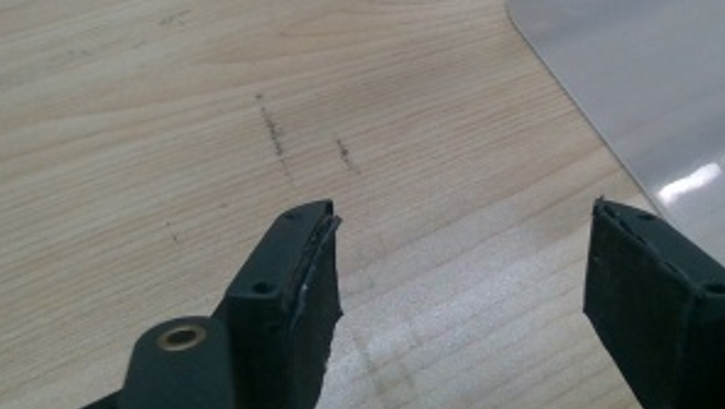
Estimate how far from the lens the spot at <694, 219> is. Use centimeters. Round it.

~17 centimeters

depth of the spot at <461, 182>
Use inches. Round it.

~7 inches

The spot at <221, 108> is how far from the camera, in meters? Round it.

~0.21 meters

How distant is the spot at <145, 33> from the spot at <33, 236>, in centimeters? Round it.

~9 centimeters

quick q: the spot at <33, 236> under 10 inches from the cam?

Yes

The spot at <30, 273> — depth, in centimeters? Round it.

~18 centimeters

